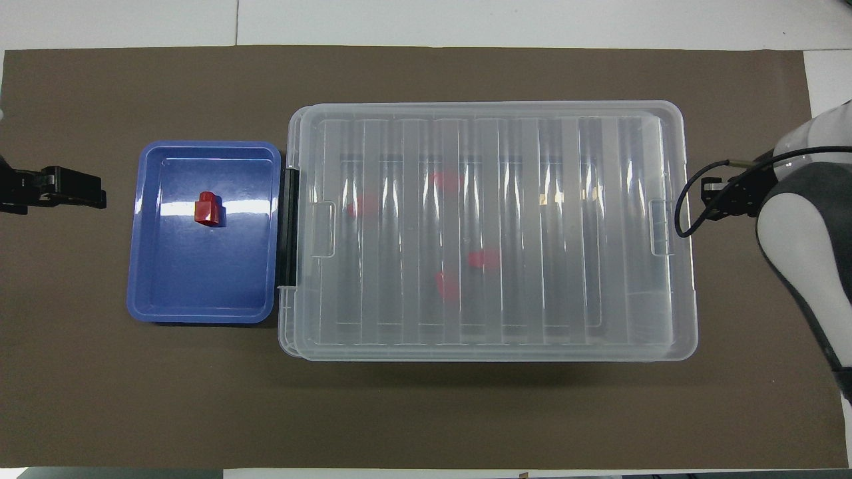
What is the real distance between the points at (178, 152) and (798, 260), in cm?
92.2
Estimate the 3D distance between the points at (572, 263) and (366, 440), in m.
0.479
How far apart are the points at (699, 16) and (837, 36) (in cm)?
27.1
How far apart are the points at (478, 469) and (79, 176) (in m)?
0.737
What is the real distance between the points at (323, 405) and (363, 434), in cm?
9.0
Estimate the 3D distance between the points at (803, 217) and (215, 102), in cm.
91.6
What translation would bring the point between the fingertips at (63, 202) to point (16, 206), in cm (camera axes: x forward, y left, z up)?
-8.4, -2.1, -1.1
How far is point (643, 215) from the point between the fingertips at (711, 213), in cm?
8.8
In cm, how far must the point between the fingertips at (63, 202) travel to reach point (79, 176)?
10.3
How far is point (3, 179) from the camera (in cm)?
41.9
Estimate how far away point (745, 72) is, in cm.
88.6
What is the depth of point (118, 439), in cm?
81.0
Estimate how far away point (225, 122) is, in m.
0.881
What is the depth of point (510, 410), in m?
0.819
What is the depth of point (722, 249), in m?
0.849
